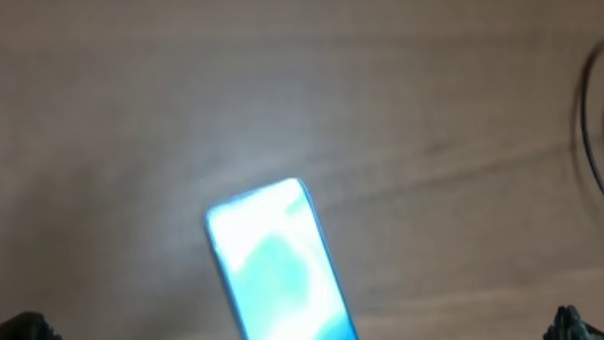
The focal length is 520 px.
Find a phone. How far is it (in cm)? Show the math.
Location: (278, 275)
Endpoints: (238, 322), (339, 288)
Apparent size = sqrt((339 - 238)**2 + (322 - 288)**2) = 107 px
Actual size ~ 7.4 cm
Distance from the camera = focal length * actual size / apparent size = 520 * 7.4 / 107 = 36.0 cm
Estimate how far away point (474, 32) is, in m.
0.448
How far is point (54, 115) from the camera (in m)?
0.344
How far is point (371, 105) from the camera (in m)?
0.409
